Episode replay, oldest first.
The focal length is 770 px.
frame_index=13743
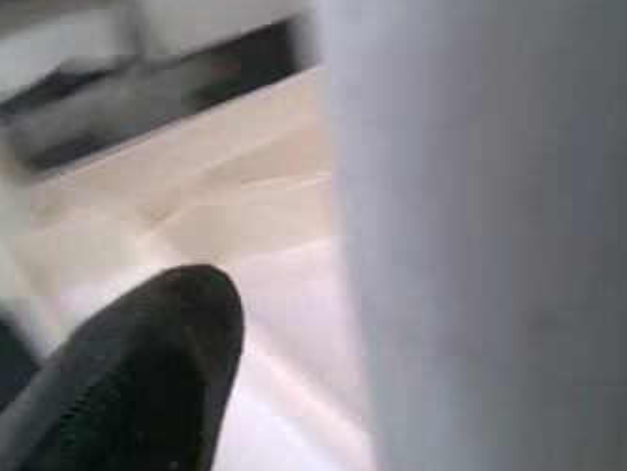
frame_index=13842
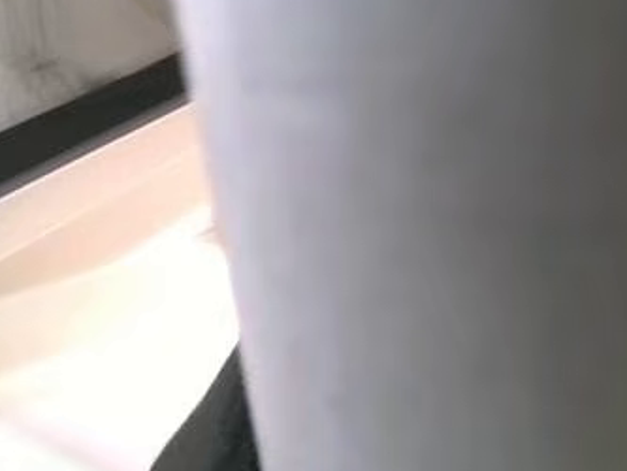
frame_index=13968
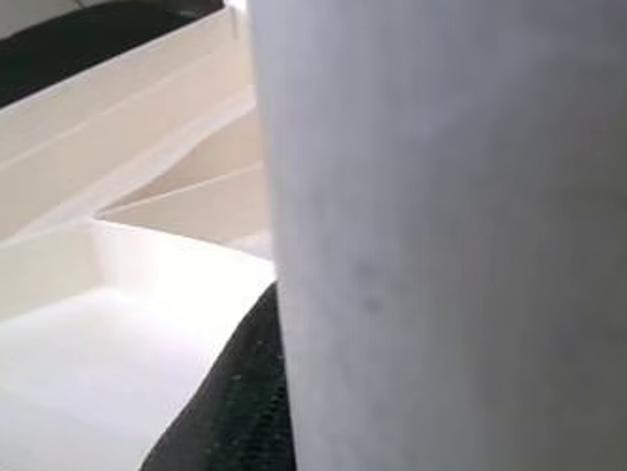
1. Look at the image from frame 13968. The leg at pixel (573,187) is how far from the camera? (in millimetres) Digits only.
46
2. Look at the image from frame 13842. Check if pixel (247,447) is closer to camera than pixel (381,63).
No
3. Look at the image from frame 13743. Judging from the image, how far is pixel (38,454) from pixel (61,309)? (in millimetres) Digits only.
271
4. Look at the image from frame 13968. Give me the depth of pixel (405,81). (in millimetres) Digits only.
46
